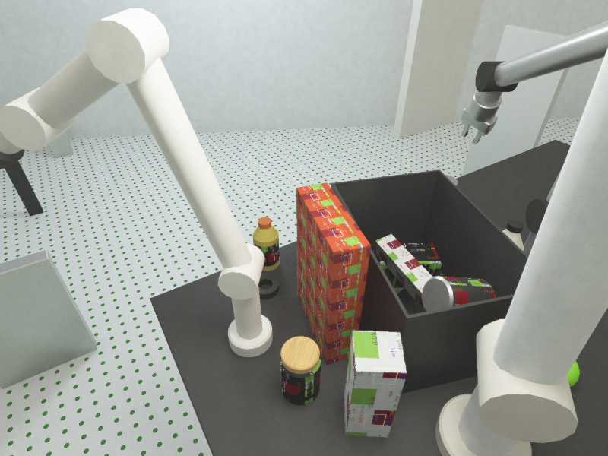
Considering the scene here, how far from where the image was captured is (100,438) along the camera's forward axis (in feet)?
4.509

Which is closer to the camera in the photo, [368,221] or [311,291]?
[311,291]

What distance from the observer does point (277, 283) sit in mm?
889

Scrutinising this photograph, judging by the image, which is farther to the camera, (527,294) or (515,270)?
(515,270)

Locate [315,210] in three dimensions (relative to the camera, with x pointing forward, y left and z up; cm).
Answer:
(65.2, -2.0, 3.0)

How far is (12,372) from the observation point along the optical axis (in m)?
1.498

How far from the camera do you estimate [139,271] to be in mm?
2031

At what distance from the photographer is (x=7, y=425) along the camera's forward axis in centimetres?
141.0

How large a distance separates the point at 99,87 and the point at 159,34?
0.325 ft

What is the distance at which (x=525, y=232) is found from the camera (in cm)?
107.0

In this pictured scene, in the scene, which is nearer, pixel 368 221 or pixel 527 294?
pixel 527 294

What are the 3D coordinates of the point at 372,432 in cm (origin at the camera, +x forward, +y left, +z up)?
(63.4, -11.1, -33.4)

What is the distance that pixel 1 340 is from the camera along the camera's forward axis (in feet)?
4.607

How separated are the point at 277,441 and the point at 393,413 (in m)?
0.197

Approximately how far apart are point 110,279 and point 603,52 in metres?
2.077

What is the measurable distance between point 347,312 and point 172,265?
160.4 cm

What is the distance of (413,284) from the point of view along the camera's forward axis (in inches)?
29.58
